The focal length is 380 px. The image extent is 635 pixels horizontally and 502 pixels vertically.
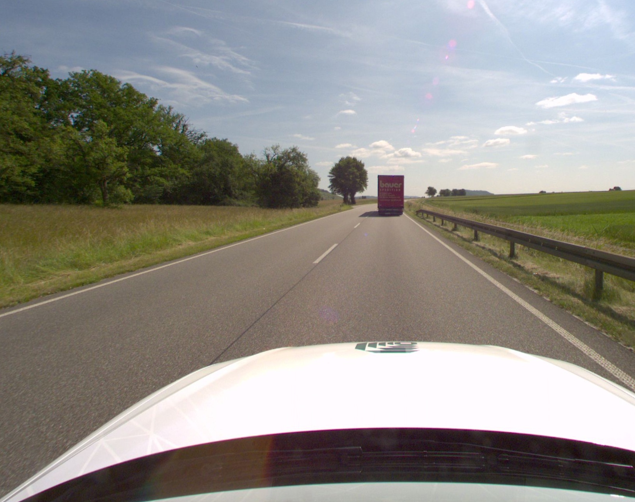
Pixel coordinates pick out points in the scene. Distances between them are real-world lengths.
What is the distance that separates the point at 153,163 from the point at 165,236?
76335 millimetres

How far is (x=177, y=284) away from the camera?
7.83 meters

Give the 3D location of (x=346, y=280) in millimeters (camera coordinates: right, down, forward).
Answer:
(607, 546, 7392)

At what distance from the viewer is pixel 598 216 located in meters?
37.0

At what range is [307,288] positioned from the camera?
6873 millimetres

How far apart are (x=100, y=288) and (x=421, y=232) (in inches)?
509

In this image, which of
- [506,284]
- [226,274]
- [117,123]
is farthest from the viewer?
[117,123]

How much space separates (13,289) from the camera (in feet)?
27.5

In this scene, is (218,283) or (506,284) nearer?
(506,284)

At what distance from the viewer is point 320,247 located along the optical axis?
12723 mm

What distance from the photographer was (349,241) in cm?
1435

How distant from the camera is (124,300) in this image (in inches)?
273

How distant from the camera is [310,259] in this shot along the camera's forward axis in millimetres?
10109

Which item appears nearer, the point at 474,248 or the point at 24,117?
the point at 474,248

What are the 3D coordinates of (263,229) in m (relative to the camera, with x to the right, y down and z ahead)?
(-2.81, -1.25, 21.70)

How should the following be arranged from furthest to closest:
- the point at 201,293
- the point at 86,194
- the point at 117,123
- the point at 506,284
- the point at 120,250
the point at 117,123 > the point at 86,194 > the point at 120,250 > the point at 201,293 > the point at 506,284

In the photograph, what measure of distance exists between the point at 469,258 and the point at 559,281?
134 inches

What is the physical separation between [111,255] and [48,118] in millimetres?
61121

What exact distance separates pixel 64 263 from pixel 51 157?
64.5 feet

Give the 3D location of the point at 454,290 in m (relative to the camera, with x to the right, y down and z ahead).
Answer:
(2.33, 0.66, 6.23)

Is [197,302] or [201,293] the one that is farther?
[201,293]

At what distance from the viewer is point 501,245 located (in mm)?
11761

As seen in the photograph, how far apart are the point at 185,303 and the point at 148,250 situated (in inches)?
326
